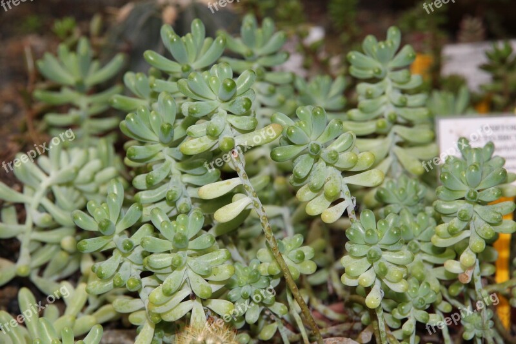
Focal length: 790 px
the succulent rosette near column 390, row 106 length estimate (inches): 3.5
depth reading for the succulent rosette near column 390, row 106 (inches): 20.7
the succulent rosette near column 390, row 106 width (inches): 2.2
